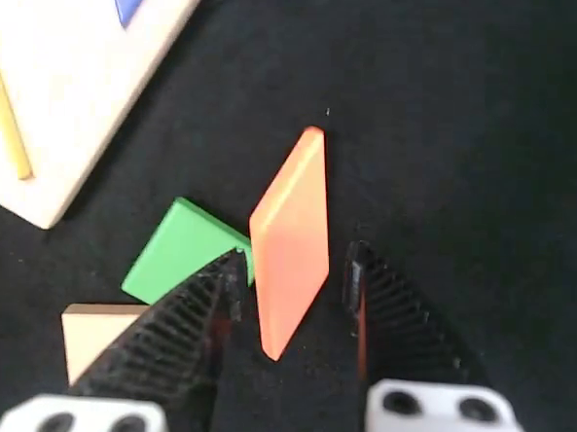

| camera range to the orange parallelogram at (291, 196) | 133mm. |
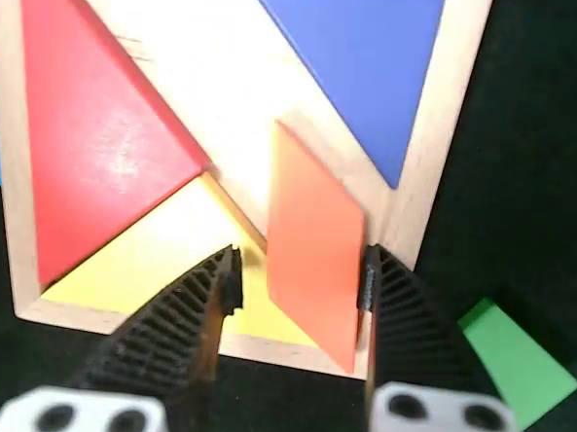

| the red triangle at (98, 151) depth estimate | 120mm. |
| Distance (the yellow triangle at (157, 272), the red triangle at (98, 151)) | 41mm. |
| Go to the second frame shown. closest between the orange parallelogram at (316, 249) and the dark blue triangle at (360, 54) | The dark blue triangle. |
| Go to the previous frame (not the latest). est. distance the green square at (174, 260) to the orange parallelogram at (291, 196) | 44mm. |
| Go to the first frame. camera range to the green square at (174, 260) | 142mm. |
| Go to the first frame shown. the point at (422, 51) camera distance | 135mm. |
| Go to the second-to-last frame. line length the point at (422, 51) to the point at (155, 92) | 82mm. |
